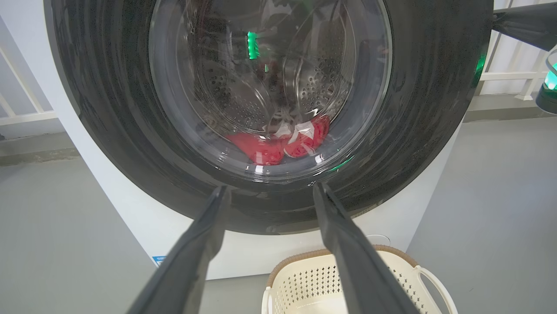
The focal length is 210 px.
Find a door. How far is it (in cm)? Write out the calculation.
Location: (434, 109)
Endpoints: (78, 117), (462, 117)
Size in pixels = 462 - 78 = 384 px
Physical size ~ 44.7 cm
Distance = focal length * physical size / size in pixels = 210 * 44.7 / 384 = 24.4 cm
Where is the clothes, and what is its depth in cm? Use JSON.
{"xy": [270, 148], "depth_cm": 36.4}
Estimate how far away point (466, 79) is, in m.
0.229
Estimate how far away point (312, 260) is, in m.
0.406
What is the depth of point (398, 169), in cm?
29.5
